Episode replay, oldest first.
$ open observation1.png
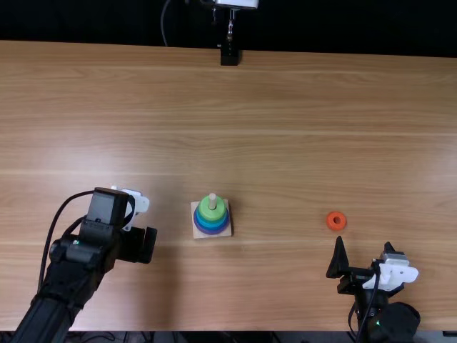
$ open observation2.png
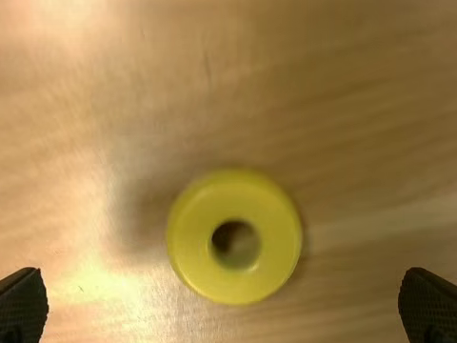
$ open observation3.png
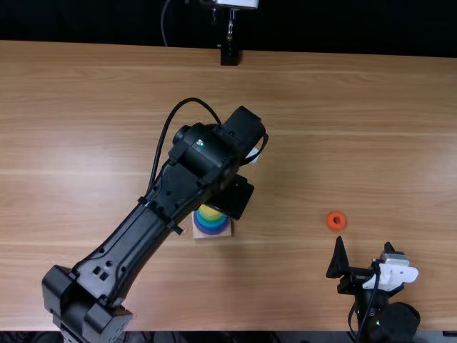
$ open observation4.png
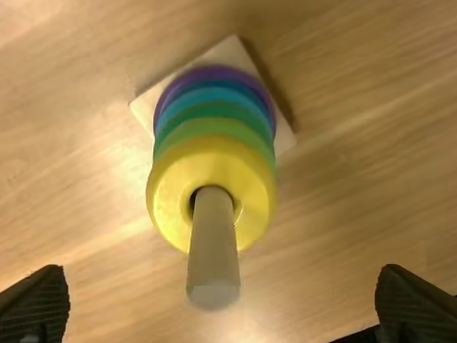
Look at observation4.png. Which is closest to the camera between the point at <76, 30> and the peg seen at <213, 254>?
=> the peg seen at <213, 254>
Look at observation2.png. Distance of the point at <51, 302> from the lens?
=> around 14.8 cm
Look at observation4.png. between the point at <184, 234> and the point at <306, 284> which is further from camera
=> the point at <306, 284>
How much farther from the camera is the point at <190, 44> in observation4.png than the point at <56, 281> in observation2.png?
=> 10.2 cm
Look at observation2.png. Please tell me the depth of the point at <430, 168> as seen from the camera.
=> around 14.9 cm
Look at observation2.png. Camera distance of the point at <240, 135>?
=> around 14.4 cm
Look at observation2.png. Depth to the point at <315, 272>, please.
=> around 15.1 cm
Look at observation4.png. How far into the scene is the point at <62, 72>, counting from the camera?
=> around 25.3 cm
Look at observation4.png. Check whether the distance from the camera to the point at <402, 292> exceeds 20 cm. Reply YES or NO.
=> NO
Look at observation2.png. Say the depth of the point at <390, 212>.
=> around 15.0 cm
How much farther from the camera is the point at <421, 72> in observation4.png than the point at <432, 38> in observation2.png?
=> 11.8 cm
